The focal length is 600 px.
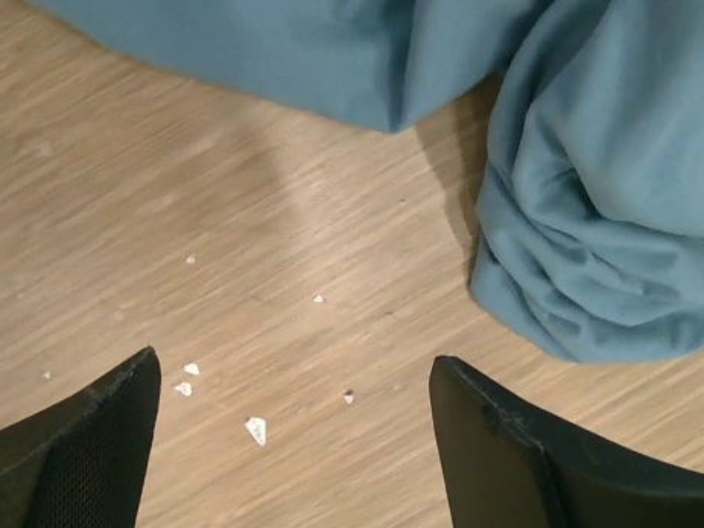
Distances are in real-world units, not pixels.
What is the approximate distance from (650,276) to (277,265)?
167 millimetres

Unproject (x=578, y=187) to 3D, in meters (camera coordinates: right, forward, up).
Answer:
(0.093, 0.252, 0.031)

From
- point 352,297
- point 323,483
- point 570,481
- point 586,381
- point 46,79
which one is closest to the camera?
point 570,481

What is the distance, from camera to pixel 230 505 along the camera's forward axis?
11.40 inches

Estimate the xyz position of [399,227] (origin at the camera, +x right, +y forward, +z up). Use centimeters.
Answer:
(2.1, 27.3, 1.6)

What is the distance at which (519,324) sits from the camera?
0.296m

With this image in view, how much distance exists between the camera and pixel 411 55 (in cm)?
22.1

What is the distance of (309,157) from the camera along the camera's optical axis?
0.835 ft

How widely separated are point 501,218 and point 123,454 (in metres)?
0.189

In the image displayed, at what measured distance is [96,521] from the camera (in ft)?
0.321

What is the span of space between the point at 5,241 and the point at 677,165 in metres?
0.259

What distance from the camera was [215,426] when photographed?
0.276 m

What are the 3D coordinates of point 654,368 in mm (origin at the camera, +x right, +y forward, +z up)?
(165, 333, -58)

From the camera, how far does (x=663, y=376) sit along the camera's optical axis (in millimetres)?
336

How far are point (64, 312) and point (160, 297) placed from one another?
0.133 ft

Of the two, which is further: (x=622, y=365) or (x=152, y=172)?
(x=622, y=365)

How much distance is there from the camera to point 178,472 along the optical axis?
0.278 meters

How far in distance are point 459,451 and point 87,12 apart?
192 mm

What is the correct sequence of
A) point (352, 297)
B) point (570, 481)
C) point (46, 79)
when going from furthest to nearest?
point (352, 297) → point (46, 79) → point (570, 481)

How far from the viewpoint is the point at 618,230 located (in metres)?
0.257

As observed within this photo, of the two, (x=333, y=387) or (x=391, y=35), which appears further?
(x=333, y=387)

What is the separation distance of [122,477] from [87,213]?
0.153 metres
